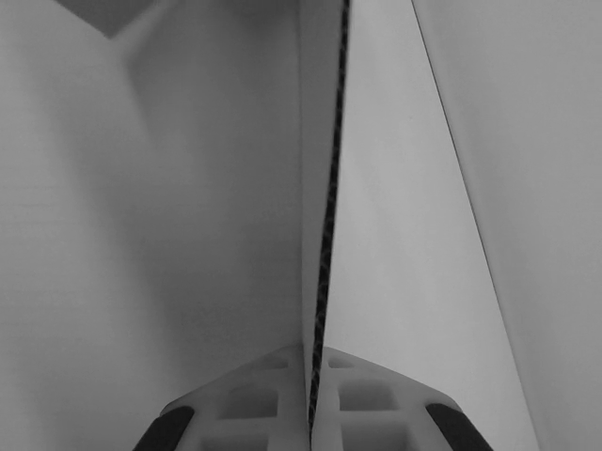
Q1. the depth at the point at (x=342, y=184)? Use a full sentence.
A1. The point at (x=342, y=184) has a depth from the camera of 26.6 centimetres.

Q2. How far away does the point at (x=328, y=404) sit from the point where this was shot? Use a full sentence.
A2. Measured from the camera, the point at (x=328, y=404) is 6.4 centimetres away.

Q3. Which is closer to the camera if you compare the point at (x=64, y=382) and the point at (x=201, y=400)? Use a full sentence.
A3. Measured from the camera, the closer of the point at (x=64, y=382) and the point at (x=201, y=400) is the point at (x=201, y=400).

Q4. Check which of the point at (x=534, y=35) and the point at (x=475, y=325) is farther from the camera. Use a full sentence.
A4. Of the point at (x=534, y=35) and the point at (x=475, y=325), the more remote from the camera is the point at (x=475, y=325).

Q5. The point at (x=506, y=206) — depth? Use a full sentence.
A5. Seen from the camera, the point at (x=506, y=206) lies at a depth of 39.8 centimetres.

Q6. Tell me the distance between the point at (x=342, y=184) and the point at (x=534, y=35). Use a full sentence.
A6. Between the point at (x=342, y=184) and the point at (x=534, y=35), the distance is 24.1 centimetres.

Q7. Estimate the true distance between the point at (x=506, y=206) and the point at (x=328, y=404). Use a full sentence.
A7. The segment joining the point at (x=506, y=206) and the point at (x=328, y=404) has a length of 40.2 centimetres.

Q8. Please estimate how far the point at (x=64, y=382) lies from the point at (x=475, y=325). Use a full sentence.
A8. The 3D distance between the point at (x=64, y=382) and the point at (x=475, y=325) comes to 38.5 centimetres.

